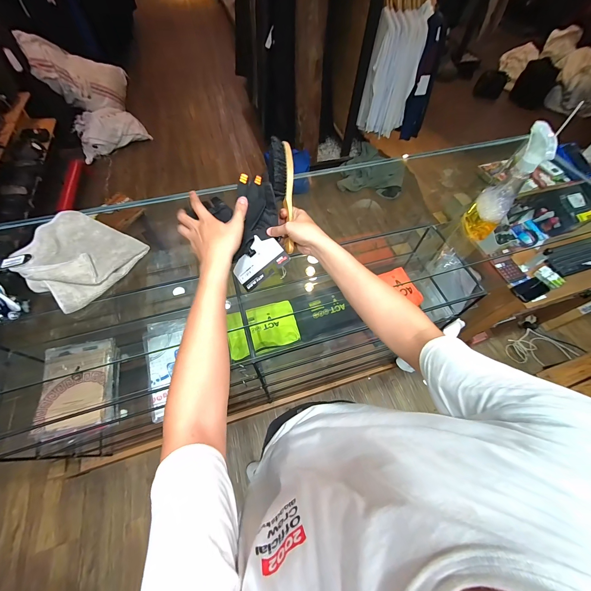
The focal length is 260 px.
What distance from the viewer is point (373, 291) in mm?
450

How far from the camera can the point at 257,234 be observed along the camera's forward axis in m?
0.533

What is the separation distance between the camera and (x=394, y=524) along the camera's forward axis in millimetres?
181

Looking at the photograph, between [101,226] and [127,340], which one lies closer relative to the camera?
[101,226]

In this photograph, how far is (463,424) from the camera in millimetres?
260

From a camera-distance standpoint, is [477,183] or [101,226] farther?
[477,183]

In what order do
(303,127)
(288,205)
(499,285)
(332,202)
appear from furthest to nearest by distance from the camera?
(332,202) > (303,127) > (499,285) > (288,205)

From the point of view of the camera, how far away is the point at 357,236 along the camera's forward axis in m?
2.198

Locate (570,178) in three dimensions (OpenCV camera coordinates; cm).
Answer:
(106.1, -45.3, 98.4)

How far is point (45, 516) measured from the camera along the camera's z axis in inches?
47.37

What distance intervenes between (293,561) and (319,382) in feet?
4.416

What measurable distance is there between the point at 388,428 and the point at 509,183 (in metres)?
0.526

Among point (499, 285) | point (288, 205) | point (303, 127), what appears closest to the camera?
point (288, 205)

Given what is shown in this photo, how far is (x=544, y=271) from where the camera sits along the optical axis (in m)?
1.030

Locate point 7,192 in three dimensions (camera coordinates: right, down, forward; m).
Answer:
(-1.852, -0.664, 1.642)

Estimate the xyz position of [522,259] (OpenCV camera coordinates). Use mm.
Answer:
(947, -150, 1062)

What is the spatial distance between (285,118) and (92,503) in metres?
2.835

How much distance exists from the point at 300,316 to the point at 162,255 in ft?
2.334

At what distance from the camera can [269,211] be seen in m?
0.536

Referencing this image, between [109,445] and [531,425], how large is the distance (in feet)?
5.297

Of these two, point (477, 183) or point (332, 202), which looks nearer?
point (477, 183)

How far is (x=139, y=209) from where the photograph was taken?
158.2 cm

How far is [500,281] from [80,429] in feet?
5.461
